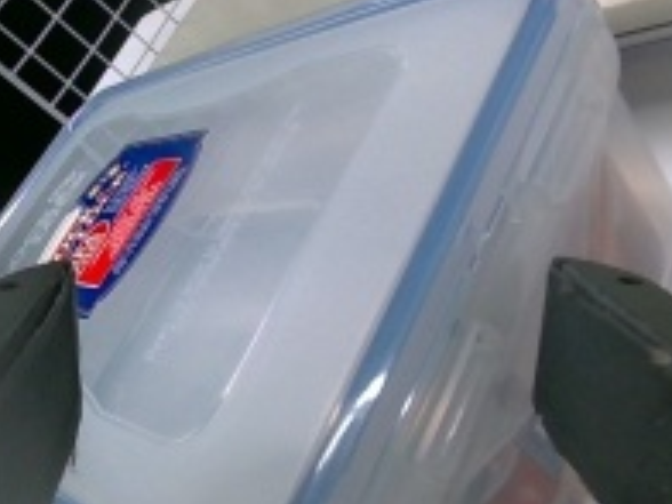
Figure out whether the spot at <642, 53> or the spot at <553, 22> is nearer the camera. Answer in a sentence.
Comparing the spot at <553, 22> and the spot at <642, 53>, the smaller distance from the camera belongs to the spot at <553, 22>.
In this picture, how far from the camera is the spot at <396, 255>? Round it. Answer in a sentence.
Measured from the camera, the spot at <396, 255> is 11 cm away.
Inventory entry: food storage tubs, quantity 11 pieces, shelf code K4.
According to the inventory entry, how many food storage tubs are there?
11 pieces
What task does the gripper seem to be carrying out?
It seems to be reaching for a clear storage container.
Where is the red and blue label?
On the container's lid
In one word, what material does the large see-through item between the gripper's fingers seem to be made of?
Plastic
